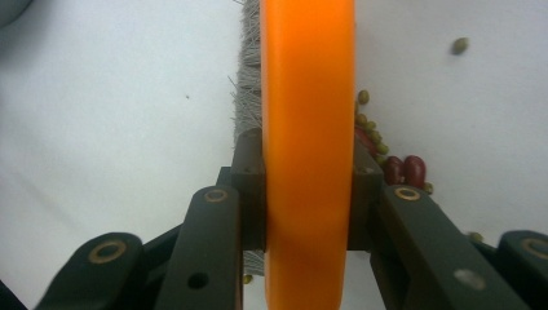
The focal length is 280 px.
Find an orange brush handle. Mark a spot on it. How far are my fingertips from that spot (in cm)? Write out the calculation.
Where the fingertips would meet: pixel (295, 171), depth ≈ 11.2 cm
Orange brush handle: pixel (306, 27), depth ≈ 5.9 cm
Ahead = object depth − fingertip depth = 5.9 − 11.2 = -5.3 cm
Right of the fingertips ≈ -0.2 cm
Down from the fingertips ≈ -3.3 cm
Total distance = √(ahead² + right² + down²) = √((-5.3)² + (-0.2)² + (-3.3)²) = 6.2 cm
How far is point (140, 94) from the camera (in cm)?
16.0
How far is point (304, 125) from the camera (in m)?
0.063
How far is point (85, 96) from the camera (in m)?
0.179
